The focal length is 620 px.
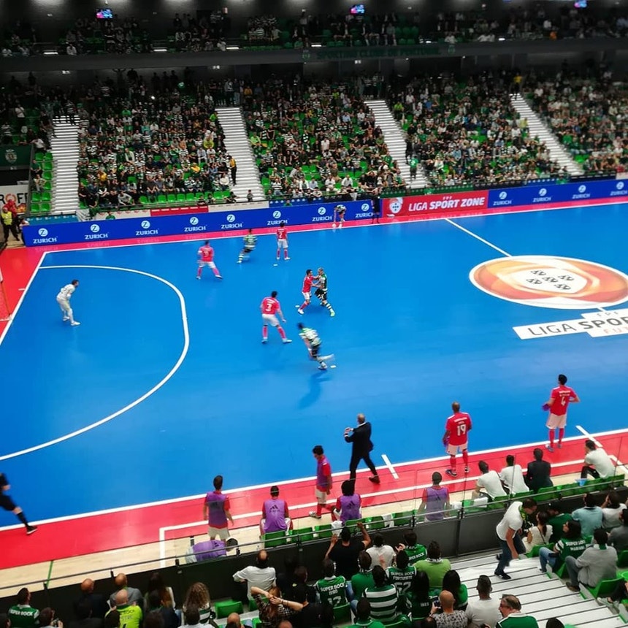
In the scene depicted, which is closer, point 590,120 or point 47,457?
point 47,457

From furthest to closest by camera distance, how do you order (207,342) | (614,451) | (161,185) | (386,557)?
(161,185) > (207,342) > (614,451) > (386,557)

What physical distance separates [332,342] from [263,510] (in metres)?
9.44

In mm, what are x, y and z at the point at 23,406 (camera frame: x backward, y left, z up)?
(-16281, 7562, -2407)

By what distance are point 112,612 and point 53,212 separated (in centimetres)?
2817

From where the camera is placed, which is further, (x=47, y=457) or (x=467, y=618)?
(x=47, y=457)

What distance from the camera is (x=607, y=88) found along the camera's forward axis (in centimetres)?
4769

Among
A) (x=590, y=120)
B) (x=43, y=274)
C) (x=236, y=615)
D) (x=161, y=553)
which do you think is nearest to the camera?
(x=236, y=615)

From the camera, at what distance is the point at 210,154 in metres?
37.4

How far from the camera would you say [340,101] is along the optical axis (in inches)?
1690

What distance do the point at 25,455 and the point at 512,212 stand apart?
28.4 meters

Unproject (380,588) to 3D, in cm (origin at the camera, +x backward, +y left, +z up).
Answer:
(-768, -82, -338)

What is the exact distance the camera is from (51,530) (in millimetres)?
12062

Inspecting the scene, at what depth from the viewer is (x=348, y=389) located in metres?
16.9

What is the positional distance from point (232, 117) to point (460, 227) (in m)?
18.4

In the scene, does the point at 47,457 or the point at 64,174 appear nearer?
the point at 47,457

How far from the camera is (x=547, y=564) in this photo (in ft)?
30.8

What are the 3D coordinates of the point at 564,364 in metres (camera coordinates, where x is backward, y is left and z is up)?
(-17.78, -7.12, -1.42)

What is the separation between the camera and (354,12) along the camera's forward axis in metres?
44.1

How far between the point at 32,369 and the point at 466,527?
1342 centimetres

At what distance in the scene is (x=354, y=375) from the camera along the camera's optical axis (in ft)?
57.8

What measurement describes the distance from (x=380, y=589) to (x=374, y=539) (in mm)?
1153

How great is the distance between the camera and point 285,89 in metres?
43.2
